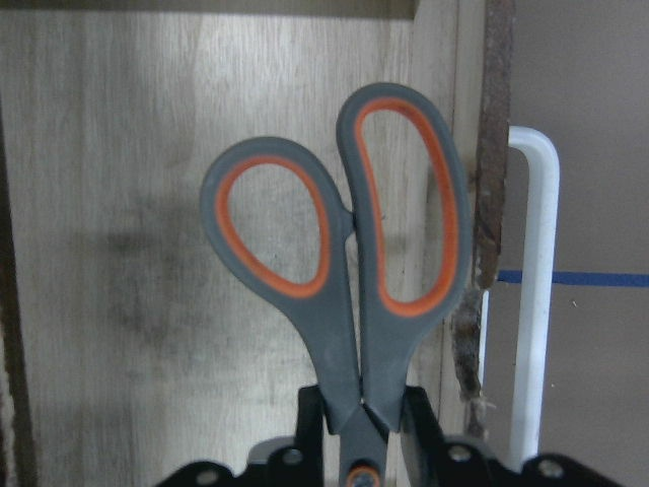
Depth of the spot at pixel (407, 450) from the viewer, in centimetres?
14.7
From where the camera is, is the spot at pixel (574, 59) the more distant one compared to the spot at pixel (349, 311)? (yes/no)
Yes.
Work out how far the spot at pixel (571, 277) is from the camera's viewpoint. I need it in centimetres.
35.2
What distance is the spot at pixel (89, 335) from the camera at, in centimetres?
23.1
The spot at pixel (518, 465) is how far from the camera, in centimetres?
21.5
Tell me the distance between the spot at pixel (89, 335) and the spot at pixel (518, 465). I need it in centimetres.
21.3
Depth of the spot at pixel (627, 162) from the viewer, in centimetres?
34.0
